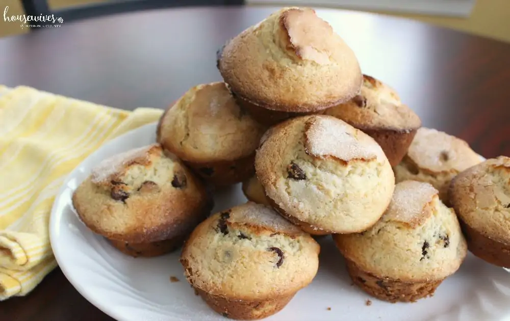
Looking at the muffin base at (390, 286) and pixel (483, 123), the camera sits closer to the muffin base at (390, 286).
The estimated depth of the muffin at (289, 67) from the camera is 35 centimeters.
Looking through the camera, pixel (493, 135) is about 49 centimeters away.
Straight-line distance, pixel (183, 168) to the muffin base at (390, 286): 13 centimeters.
distance from the muffin at (289, 67) to pixel (378, 182) is roughly 8 centimeters
Pixel (378, 182) is at a depth of 34 centimeters.
